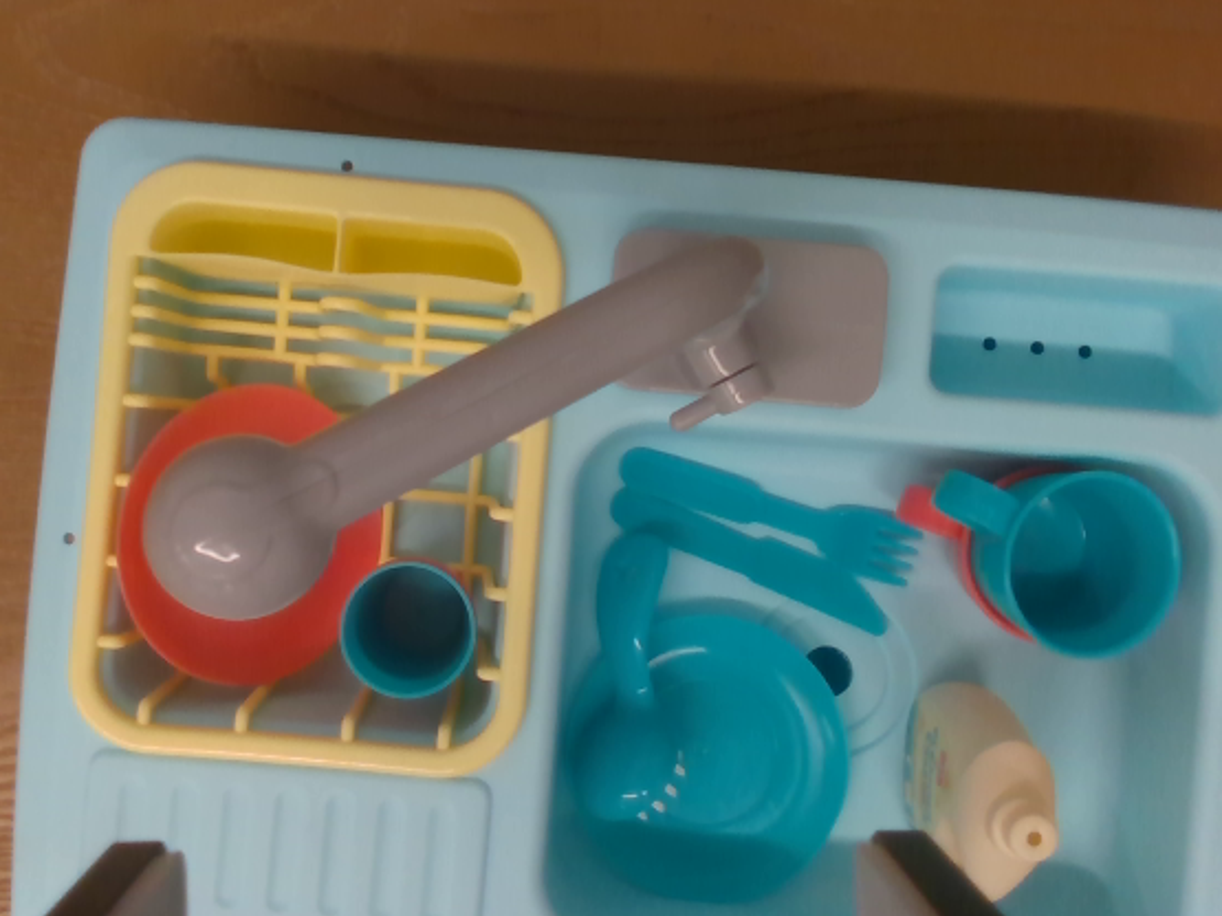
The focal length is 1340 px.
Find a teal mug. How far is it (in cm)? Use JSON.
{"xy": [1077, 560], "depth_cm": 45.7}
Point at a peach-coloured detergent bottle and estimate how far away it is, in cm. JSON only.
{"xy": [980, 789], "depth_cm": 39.6}
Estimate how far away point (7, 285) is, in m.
0.531
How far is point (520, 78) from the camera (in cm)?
52.6
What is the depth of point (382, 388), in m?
0.469
